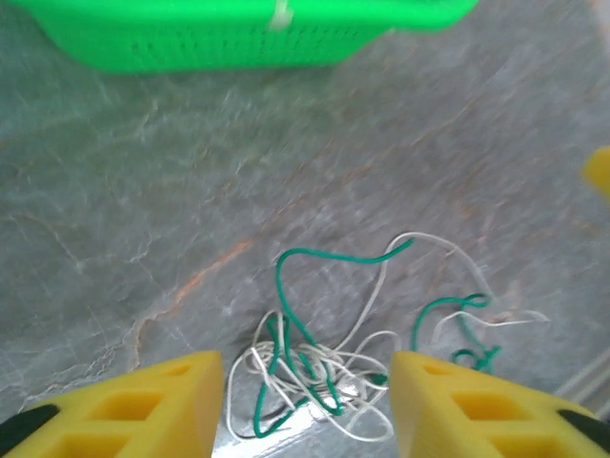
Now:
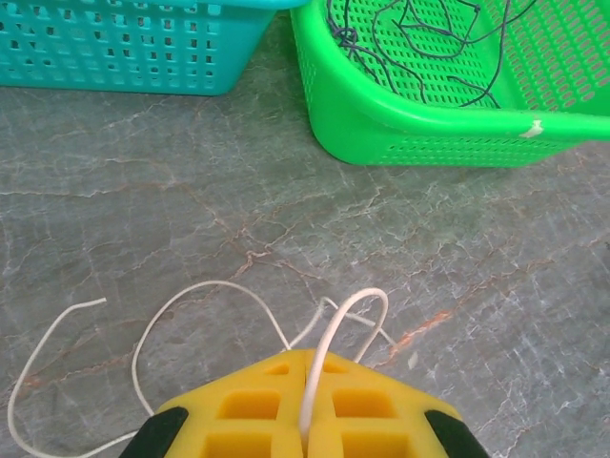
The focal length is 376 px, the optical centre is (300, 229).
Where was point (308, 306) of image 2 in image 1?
[61, 263]
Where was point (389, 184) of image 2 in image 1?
[171, 95]
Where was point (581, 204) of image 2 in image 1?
[408, 101]
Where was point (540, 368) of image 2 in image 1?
[351, 281]
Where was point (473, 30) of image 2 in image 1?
out of view
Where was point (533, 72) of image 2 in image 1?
out of view
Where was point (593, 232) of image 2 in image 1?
[417, 130]
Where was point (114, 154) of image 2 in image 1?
out of view
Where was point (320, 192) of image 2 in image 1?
[69, 114]
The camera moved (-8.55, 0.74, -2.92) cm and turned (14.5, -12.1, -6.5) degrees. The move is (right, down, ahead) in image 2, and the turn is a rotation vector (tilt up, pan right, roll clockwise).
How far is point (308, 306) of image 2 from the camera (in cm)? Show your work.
Same point in image 1: (61, 263)
Lens distortion: small
With the camera's turn undone = (61, 263) rotated by (-14.5, 12.1, 6.5) degrees = (146, 332)
Shift in x = 146 - 308 = -162 px
Pixels from centre = 146 - 300 = -154 px
Depth = (focal length · move right - pixels from centre · move ahead) / shift = (376 · (-8.55) - (-154) · (-2.92)) / (-162) = (-3214.8 - 449.68) / (-162) = -3664.48 / (-162) = 22.6 cm
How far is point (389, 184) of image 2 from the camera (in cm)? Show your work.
Same point in image 1: (171, 95)
Lens distortion: small
With the camera's turn undone = (171, 95) rotated by (-14.5, 12.1, 6.5) degrees = (269, 191)
Shift in x = 269 - 389 = -120 px
Pixels from centre = 269 - 300 = -31 px
Depth = (focal length · move right - pixels from centre · move ahead) / shift = (376 · (-8.55) - (-31) · (-2.92)) / (-120) = (-3214.8 - 90.52) / (-120) = -3305.32 / (-120) = 27.5 cm
